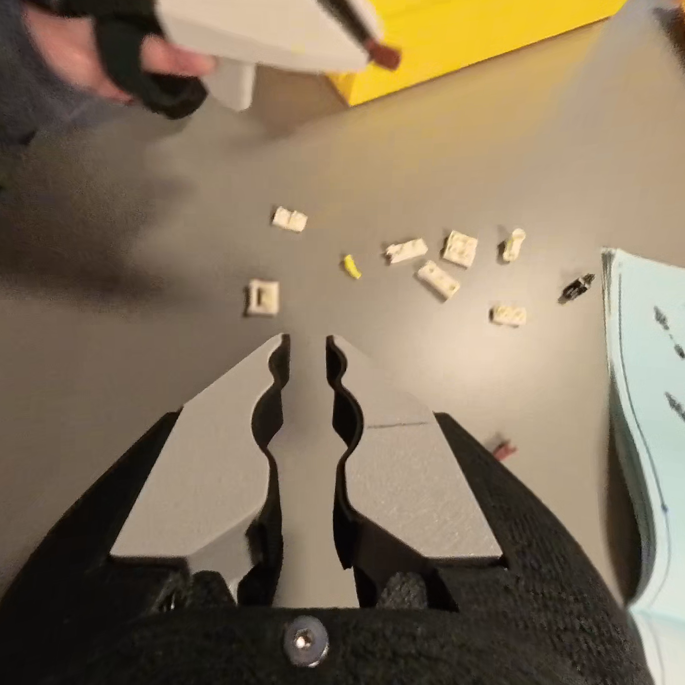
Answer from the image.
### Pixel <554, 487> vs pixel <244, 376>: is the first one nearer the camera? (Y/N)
N

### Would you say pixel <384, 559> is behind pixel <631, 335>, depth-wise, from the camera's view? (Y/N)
N

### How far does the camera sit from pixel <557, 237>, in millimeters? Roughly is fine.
251mm

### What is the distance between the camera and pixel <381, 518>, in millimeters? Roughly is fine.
68mm

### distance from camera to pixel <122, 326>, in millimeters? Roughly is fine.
173mm

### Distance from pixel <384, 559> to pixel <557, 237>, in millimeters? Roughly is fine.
241mm

